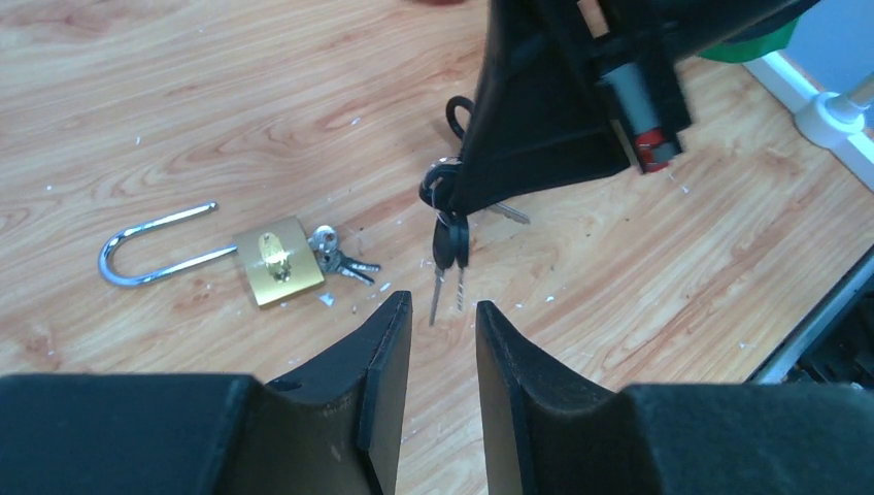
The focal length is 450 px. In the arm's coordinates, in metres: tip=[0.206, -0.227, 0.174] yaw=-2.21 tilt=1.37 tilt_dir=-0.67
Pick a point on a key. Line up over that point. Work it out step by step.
Key: pixel (444, 244)
Where the gripper would land: (401, 397)
Gap right in the picture ≈ 0.007 m
Gap up in the picture ≈ 0.050 m
Picture right, in the arm's axes = (cos(yaw), sin(yaw)) = (cos(-2.21), sin(-2.21)) = (-0.597, -0.803)
Picture up, in the arm's axes = (-sin(yaw), cos(yaw)) = (0.803, -0.597)
Move = gap right * picture right + gap up * picture up = 0.007 * (-0.597, -0.803) + 0.050 * (0.803, -0.597) = (0.036, -0.035) m
Goal = tip + move = (0.206, -0.227) + (0.036, -0.035) = (0.242, -0.262) m
Length of the move = sqrt(0.036^2 + (-0.035)^2) = 0.050 m
Lined up before the move (within 0.02 m)? 0.050 >= 0.02, so no
